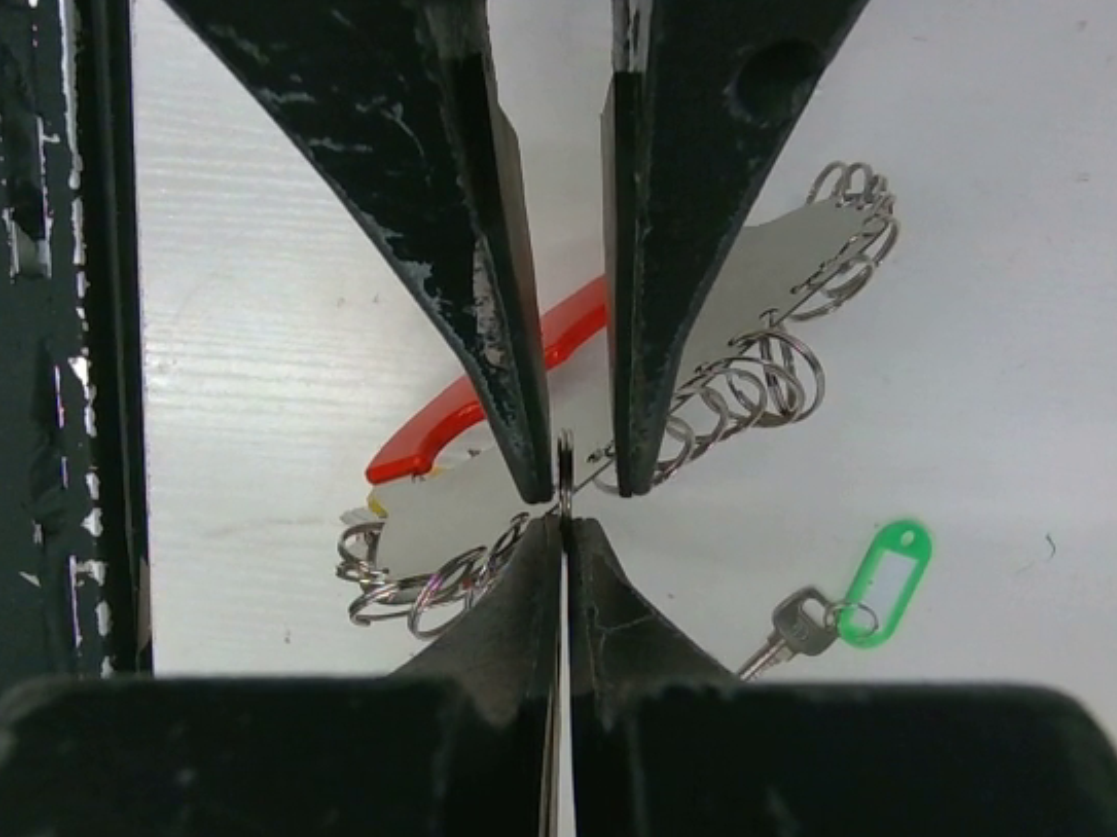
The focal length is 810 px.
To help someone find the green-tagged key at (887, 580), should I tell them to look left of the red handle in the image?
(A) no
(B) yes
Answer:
A
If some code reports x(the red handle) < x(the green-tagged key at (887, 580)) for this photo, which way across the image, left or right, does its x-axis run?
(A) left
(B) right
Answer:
B
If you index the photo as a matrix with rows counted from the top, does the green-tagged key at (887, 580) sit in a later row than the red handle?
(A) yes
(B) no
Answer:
A
